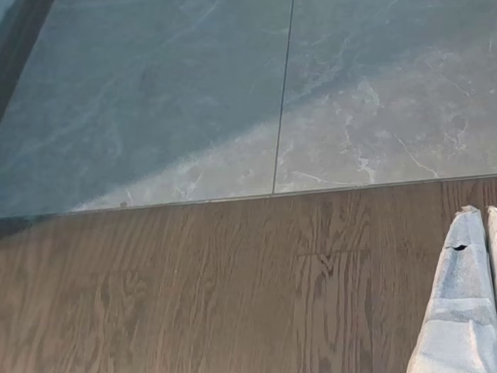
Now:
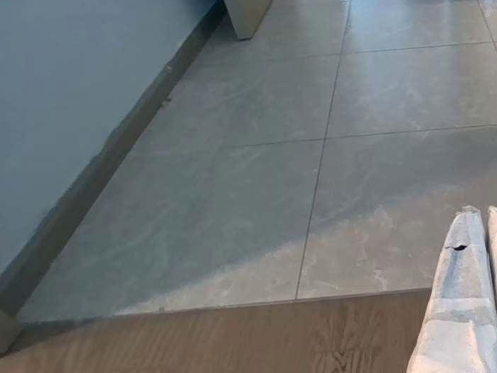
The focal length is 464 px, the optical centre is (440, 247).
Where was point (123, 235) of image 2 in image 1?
[65, 113]
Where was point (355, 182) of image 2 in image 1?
[333, 47]
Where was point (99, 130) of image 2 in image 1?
out of view
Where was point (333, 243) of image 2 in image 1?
[312, 126]
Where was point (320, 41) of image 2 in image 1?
out of view
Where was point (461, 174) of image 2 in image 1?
[460, 38]
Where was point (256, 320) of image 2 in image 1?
[230, 218]
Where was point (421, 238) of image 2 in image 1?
[413, 119]
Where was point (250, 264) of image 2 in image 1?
[218, 151]
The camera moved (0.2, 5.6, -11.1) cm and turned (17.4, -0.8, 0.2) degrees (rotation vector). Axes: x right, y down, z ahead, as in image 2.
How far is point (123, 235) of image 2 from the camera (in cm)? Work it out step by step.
Match in image 1: (65, 113)
Lens distortion: small
Without the rotation = (65, 113) rotated by (-17.4, 0.8, -0.2) degrees = (89, 259)
Parallax in x = 89 - 123 = -34 px
Pixels from centre = 89 - 440 = -351 px
Depth = (focal length · move right - pixels from centre · move ahead) / parallax = (464 · 0.2 - (-351) · (-11.1)) / (-34) = (92.8 - 3896.1) / (-34) = -3803.3 / (-34) = 111.9 cm
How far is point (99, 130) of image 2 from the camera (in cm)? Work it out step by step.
Match in image 1: out of view, so can't triangulate
Depth by eye ≈ 129.0 cm
